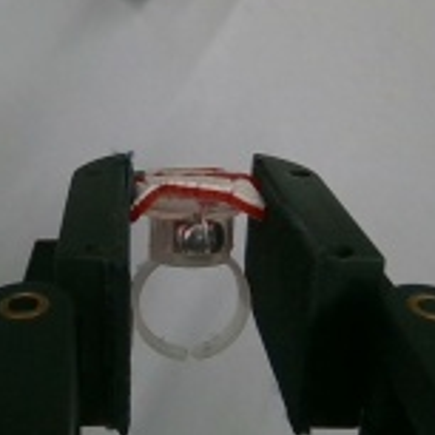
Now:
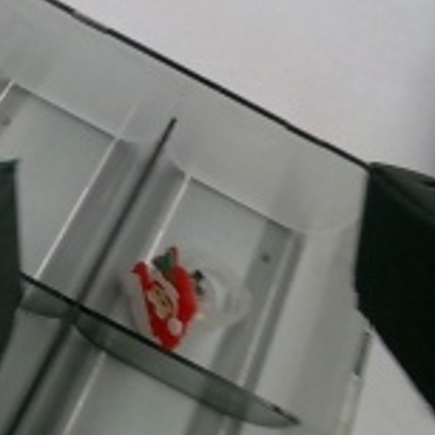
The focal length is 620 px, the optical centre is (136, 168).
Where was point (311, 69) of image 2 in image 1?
out of view
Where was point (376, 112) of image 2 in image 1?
out of view
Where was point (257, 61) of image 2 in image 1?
out of view
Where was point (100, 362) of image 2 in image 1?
out of view
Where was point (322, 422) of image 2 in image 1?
out of view
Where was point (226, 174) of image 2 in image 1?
out of view
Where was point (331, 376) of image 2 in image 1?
out of view
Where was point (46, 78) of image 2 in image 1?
out of view
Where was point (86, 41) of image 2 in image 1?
out of view
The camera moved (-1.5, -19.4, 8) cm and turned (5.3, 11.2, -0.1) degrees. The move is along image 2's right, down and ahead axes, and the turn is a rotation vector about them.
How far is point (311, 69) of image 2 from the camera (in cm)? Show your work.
Match in image 1: out of view, so can't triangulate
Depth: about 23.1 cm
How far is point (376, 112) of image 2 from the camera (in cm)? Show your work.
Match in image 1: out of view, so can't triangulate
Depth: about 22.9 cm
